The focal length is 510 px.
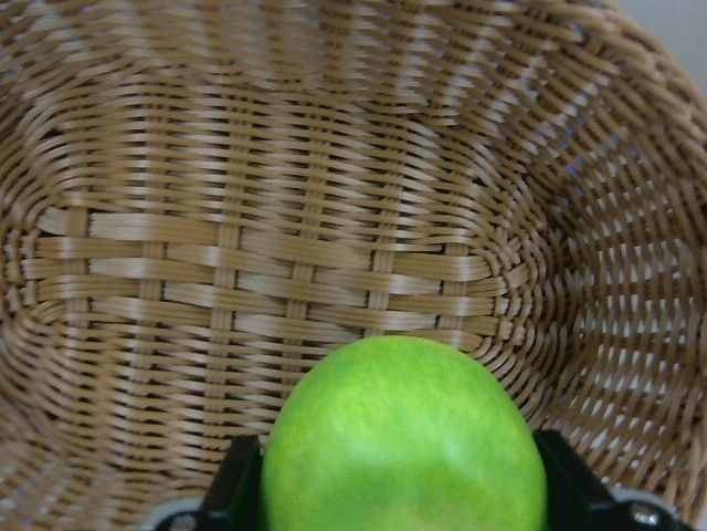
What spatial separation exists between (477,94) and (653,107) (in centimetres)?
6.3

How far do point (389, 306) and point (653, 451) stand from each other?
0.111 metres

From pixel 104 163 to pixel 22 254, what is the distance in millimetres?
49

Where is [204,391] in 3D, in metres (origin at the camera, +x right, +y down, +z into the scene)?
(-0.061, 0.051, 0.209)

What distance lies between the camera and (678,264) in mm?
190

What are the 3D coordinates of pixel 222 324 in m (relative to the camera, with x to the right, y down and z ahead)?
(-0.054, 0.023, 0.209)

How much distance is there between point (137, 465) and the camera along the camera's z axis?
20.6cm

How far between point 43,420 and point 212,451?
68 mm

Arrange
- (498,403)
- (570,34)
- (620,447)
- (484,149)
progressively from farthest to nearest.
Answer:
1. (484,149)
2. (620,447)
3. (570,34)
4. (498,403)

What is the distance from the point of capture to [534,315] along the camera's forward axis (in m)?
0.225

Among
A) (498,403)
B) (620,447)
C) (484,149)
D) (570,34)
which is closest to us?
(498,403)

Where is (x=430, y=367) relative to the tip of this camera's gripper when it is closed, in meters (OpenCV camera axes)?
(0.008, -0.031, -0.021)

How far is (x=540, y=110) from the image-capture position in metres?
0.201

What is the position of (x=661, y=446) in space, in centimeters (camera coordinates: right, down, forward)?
(11.2, 6.5, 18.6)

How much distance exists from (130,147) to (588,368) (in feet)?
0.697

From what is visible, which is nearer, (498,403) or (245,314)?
(498,403)

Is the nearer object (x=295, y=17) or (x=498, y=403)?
(x=498, y=403)

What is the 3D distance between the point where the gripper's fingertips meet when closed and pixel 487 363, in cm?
8.0

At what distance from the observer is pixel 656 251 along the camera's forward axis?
0.644 feet

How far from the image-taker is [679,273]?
0.190 m

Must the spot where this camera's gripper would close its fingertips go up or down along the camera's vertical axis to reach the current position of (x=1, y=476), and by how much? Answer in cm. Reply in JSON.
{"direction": "down", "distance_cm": 1.9}

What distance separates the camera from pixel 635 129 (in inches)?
7.29

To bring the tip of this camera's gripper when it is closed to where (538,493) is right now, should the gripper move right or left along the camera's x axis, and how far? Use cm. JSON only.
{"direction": "right", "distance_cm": 3.3}

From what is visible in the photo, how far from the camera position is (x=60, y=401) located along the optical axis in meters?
0.204

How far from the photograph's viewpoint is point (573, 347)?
0.744 feet

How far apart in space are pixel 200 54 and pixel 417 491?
175 mm
